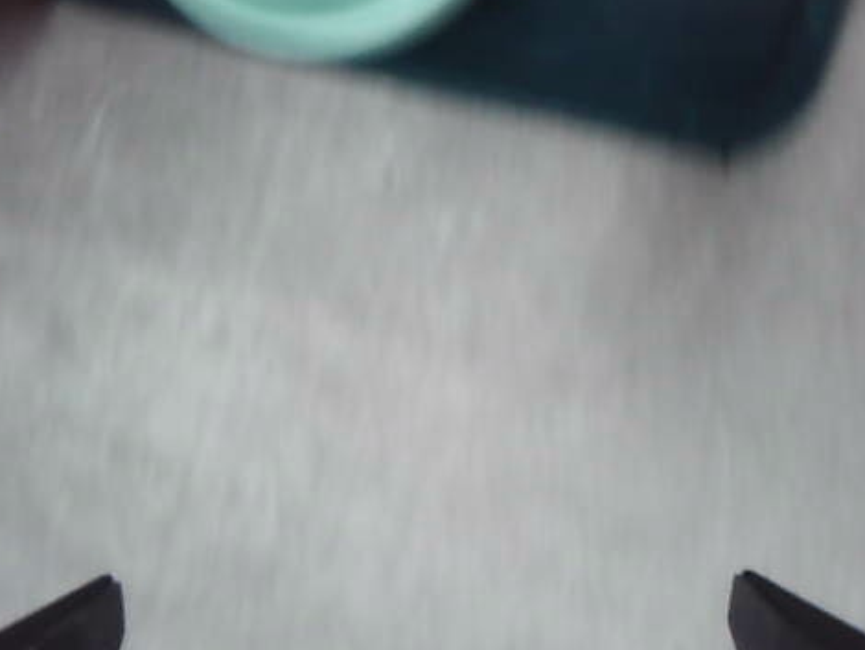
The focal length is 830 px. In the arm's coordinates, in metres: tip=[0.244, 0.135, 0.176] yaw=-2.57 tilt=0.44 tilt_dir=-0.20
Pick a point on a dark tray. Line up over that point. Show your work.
Dark tray: pixel (689, 52)
Spot straight below the gripper: (578, 463)
Offset right in the image ~ 0.030 m
Offset up in the image ~ 0.124 m
Image right, in the arm's axes = (cos(yaw), sin(yaw)) = (cos(-2.57), sin(-2.57)) = (-0.841, -0.541)
Image up, in the arm's axes = (-sin(yaw), cos(yaw)) = (0.541, -0.841)
Move = offset right * image right + offset up * image up = 0.030 * (-0.841, -0.541) + 0.124 * (0.541, -0.841) = (0.042, -0.121) m
Goal = tip + move = (0.244, 0.135) + (0.042, -0.121) = (0.286, 0.014) m
Length of the move = sqrt(0.042**2 + (-0.121)**2) = 0.128 m
Already lined up (within 0.02 m)? 0.128 >= 0.02, so no
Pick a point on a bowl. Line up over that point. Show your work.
Bowl: pixel (311, 11)
Spot straight below the gripper: (578, 463)
Offset right in the image ~ -0.068 m
Offset up in the image ~ 0.128 m
Image right, in the arm's axes = (cos(yaw), sin(yaw)) = (cos(-2.57), sin(-2.57)) = (-0.841, -0.541)
Image up, in the arm's axes = (-sin(yaw), cos(yaw)) = (0.541, -0.841)
Move = offset right * image right + offset up * image up = -0.068 * (-0.841, -0.541) + 0.128 * (0.541, -0.841) = (0.126, -0.071) m
Goal = tip + move = (0.244, 0.135) + (0.126, -0.071) = (0.370, 0.064) m
Length of the move = sqrt(0.126**2 + (-0.071)**2) = 0.145 m
Already lined up (within 0.02 m)? 0.145 >= 0.02, so no
